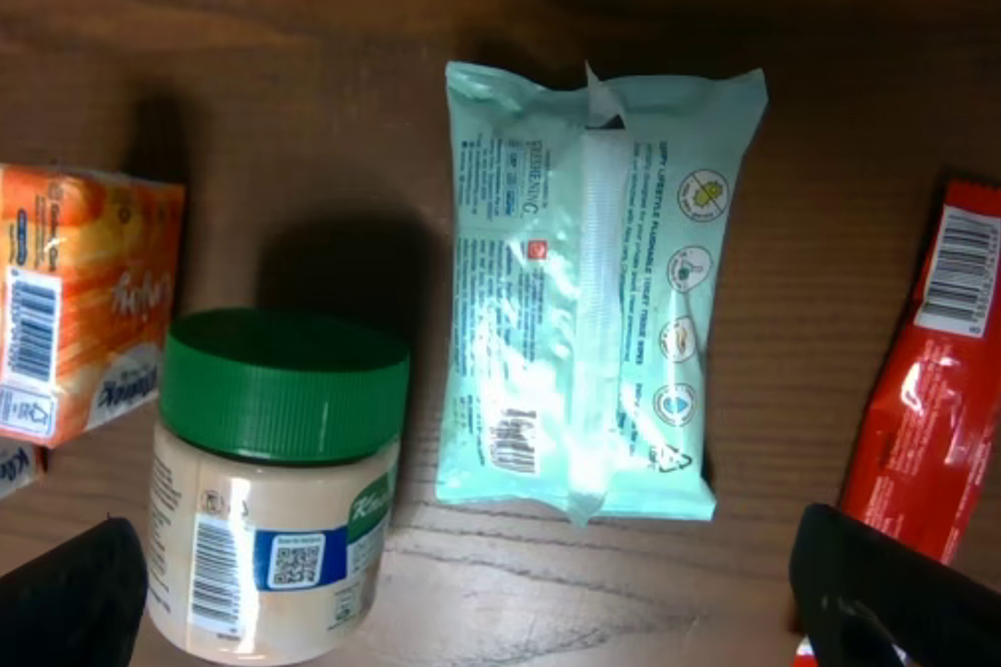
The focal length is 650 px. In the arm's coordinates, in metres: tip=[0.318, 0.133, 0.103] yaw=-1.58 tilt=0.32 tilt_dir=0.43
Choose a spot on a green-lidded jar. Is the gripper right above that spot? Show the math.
Green-lidded jar: pixel (286, 380)
Going straight down, the gripper lands at: (501, 408)
Error right in the picture ≈ -0.046 m
Error up in the picture ≈ 0.017 m
Picture right, in the arm's axes = (cos(yaw), sin(yaw)) = (cos(-1.58), sin(-1.58)) = (-0.009, -1.000)
Picture up, in the arm's axes = (-sin(yaw), cos(yaw)) = (1.000, -0.009)
Move = error right × picture right + error up × picture up = -0.046 × (-0.009, -1.000) + 0.017 × (1.000, -0.009) = (0.017, 0.046) m
Goal = tip + move = (0.318, 0.133) + (0.017, 0.046) = (0.335, 0.179) m
Length of the move = √(0.017² + 0.046²) = 0.049 m
Lined up (within 0.02 m)? 0.049 ≥ 0.02, so no
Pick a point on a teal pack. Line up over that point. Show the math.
Teal pack: pixel (594, 167)
Going straight down, the gripper lands at: (501, 408)
Error right in the picture ≈ 0.023 m
Error up in the picture ≈ 0.067 m
Picture right, in the arm's axes = (cos(yaw), sin(yaw)) = (cos(-1.58), sin(-1.58)) = (-0.009, -1.000)
Picture up, in the arm's axes = (-sin(yaw), cos(yaw)) = (1.000, -0.009)
Move = error right × picture right + error up × picture up = 0.023 × (-0.009, -1.000) + 0.067 × (1.000, -0.009) = (0.067, -0.024) m
Goal = tip + move = (0.318, 0.133) + (0.067, -0.024) = (0.385, 0.109) m
Length of the move = √(0.067² + (-0.024)²) = 0.071 m
Lined up before the move (within 0.02 m)? 0.071 ≥ 0.02, so no
